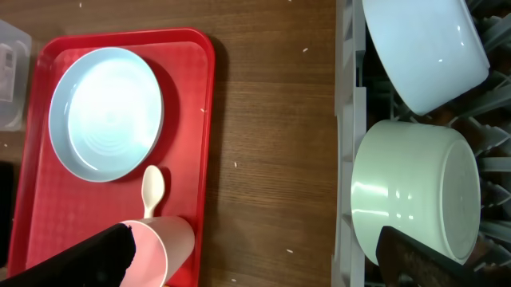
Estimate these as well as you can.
<question>Turning the photo upside down by spinning it 180 degrees, on which side would the pink cup appear, right or left?</question>
<answer>right</answer>
<question>A gripper heading camera-right to come level with the pink cup halts here. Which error is this, stopped short or overshot?</question>
<answer>overshot</answer>
